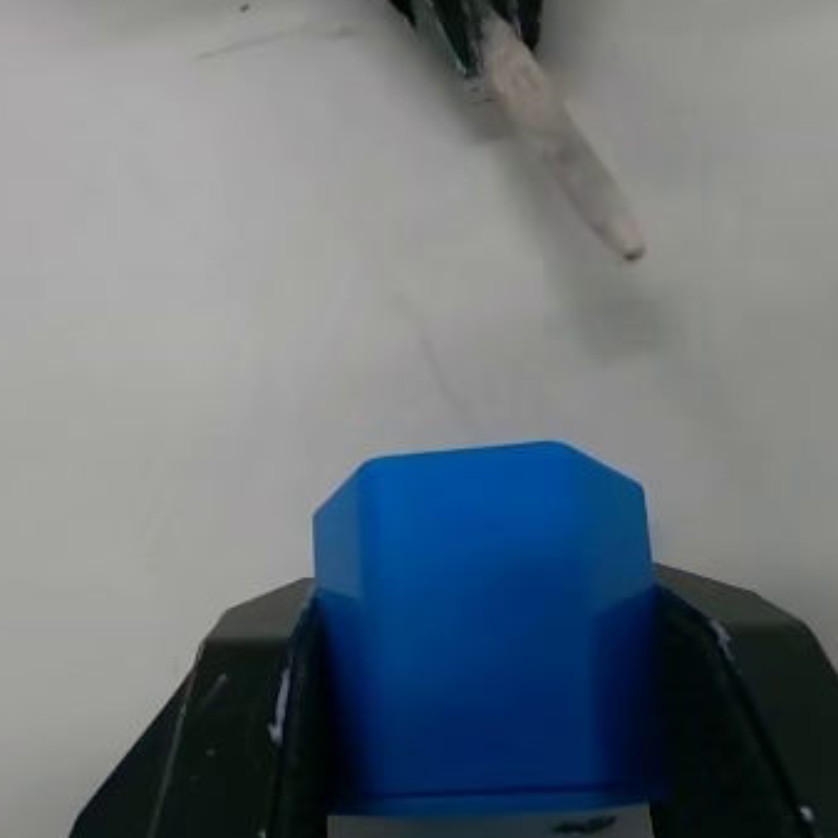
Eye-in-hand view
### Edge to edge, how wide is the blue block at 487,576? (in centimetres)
2.8

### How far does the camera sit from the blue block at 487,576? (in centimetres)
7.9

